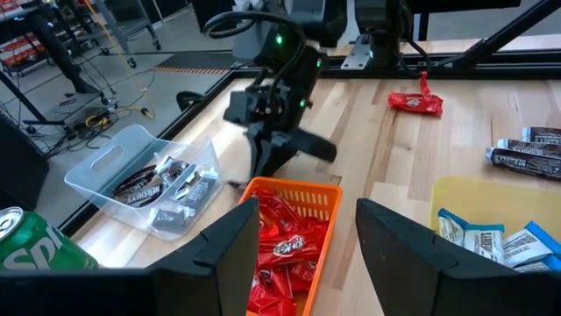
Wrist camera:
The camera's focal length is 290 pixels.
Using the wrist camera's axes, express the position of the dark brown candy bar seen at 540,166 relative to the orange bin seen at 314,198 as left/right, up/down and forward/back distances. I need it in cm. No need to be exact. right 27 centimetres, up 4 centimetres, back 0 centimetres
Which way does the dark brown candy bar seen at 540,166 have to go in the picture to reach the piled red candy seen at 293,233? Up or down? down
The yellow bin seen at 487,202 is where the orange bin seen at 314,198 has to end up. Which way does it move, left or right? right
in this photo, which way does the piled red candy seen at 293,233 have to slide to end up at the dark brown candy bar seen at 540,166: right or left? right
